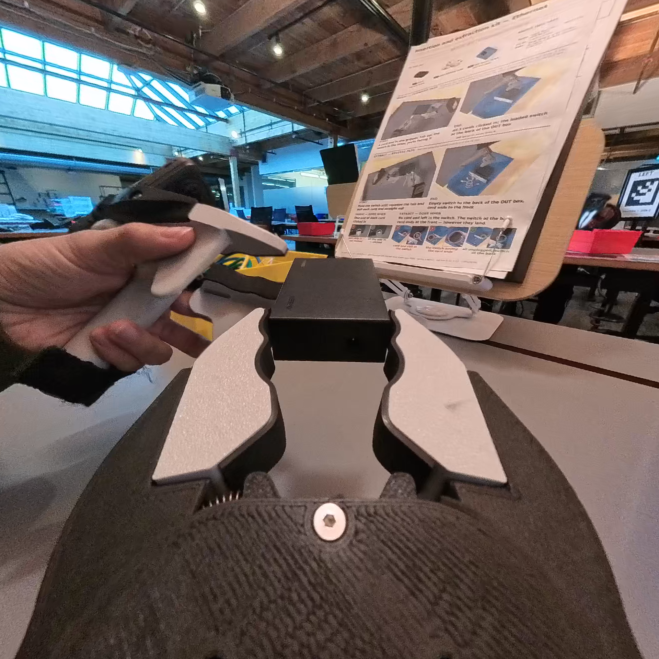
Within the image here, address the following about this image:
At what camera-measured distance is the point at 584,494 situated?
0.192 metres

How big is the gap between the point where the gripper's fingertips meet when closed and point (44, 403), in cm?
32.3

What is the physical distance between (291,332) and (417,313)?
0.443 metres

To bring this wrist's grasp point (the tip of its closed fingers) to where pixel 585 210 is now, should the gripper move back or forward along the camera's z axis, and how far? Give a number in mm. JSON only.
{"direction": "forward", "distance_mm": 1344}

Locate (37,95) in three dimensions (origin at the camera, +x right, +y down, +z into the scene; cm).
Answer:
(-500.4, -400.8, 474.5)

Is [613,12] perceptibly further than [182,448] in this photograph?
Yes

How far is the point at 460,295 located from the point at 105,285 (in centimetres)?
289.7

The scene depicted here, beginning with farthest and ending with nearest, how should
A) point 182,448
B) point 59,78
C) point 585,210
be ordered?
point 59,78
point 585,210
point 182,448

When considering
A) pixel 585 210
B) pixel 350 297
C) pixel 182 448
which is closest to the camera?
pixel 182 448

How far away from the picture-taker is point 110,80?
491.1 cm

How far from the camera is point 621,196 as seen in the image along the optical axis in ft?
5.983

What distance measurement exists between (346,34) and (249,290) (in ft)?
19.294

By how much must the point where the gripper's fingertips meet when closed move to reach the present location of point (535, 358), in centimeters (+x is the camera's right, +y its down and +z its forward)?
(28.2, 4.8, 23.4)

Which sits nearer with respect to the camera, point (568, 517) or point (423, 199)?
point (568, 517)

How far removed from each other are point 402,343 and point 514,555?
0.066 meters

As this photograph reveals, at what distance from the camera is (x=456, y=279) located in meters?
0.366

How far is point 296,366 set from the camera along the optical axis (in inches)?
13.82

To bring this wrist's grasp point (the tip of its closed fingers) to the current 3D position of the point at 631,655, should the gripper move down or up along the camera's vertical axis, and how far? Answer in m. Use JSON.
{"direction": "down", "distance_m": 0.055}

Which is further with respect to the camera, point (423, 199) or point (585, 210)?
point (585, 210)

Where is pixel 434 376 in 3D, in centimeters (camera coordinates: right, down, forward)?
(3.3, 1.5, 8.8)

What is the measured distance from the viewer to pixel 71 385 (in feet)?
0.528

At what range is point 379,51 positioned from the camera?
4499mm

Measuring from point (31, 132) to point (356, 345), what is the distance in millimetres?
7975

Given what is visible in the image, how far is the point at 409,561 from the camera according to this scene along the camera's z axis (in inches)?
1.78

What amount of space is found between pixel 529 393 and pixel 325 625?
13.53 inches

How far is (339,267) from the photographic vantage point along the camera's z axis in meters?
0.167

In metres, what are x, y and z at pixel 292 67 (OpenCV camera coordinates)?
(-0.630, -4.513, 4.768)
